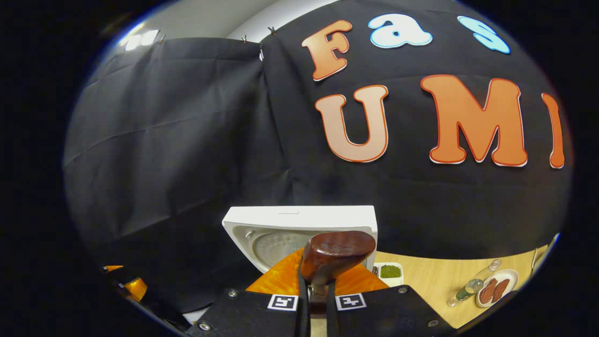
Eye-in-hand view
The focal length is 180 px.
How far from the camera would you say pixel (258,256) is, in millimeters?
265 millimeters
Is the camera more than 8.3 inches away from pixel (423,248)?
Yes
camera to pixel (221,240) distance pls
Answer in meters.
0.785 meters
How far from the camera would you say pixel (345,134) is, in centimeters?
60.3 centimeters
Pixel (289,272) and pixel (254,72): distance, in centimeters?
104.7 centimeters
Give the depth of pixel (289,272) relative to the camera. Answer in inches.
3.6 inches
